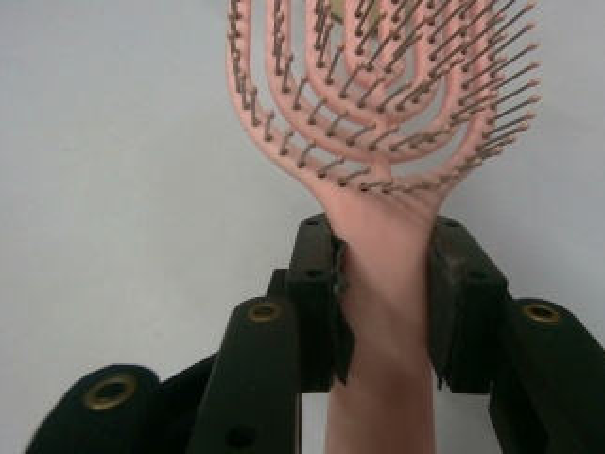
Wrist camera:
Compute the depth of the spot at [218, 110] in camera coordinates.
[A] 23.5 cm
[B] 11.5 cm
A
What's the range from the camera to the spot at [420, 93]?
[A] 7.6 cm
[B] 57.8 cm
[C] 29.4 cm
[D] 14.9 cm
A
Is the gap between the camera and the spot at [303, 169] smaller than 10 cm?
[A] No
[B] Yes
B
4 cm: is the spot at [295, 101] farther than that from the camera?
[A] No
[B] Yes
B
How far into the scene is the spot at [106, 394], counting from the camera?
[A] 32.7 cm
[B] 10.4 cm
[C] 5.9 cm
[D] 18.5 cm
C
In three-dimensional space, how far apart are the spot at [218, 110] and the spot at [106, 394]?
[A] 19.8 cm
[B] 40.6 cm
A
